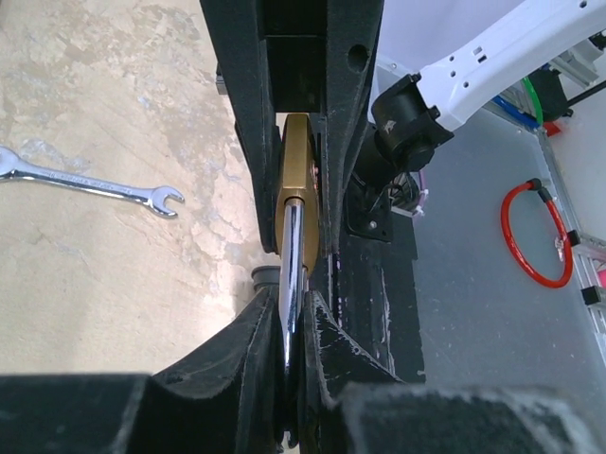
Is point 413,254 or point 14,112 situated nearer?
point 14,112

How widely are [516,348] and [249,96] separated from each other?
55.6 centimetres

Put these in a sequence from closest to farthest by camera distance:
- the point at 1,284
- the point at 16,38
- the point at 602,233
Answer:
1. the point at 1,284
2. the point at 16,38
3. the point at 602,233

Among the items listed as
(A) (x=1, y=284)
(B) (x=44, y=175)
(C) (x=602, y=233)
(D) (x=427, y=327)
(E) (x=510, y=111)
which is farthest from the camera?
(C) (x=602, y=233)

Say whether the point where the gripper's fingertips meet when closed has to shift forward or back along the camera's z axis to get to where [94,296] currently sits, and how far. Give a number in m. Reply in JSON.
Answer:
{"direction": "forward", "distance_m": 0.192}

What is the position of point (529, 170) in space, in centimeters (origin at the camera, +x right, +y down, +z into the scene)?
(46.4, -11.5, 82.1)

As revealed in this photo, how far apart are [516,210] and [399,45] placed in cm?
36.3

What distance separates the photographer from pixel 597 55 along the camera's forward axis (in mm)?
1227

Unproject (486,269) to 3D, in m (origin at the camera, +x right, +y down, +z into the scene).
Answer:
(0.275, 0.063, 0.606)

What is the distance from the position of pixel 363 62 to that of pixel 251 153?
5.5 centimetres

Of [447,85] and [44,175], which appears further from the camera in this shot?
[447,85]

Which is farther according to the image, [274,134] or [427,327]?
[427,327]

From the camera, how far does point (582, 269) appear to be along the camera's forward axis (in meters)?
0.74

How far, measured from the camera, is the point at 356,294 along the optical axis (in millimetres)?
468

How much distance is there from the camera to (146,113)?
17.53 inches

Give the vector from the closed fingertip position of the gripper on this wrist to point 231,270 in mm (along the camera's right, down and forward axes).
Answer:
(-68, 18, 263)

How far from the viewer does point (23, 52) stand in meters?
0.41

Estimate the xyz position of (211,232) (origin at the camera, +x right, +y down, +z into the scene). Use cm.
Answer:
(-9.3, 0.5, 41.9)

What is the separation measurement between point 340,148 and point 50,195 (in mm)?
307

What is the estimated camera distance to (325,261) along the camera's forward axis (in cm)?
47.5

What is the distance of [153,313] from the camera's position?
356mm

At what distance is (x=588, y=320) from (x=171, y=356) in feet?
2.25

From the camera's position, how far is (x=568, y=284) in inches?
27.48

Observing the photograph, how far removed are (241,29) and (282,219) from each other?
0.07 metres

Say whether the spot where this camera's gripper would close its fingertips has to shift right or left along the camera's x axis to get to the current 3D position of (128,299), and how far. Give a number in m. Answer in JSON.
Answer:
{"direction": "left", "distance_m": 0.145}

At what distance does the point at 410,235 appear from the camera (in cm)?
55.6

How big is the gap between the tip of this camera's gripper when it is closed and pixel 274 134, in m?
0.07
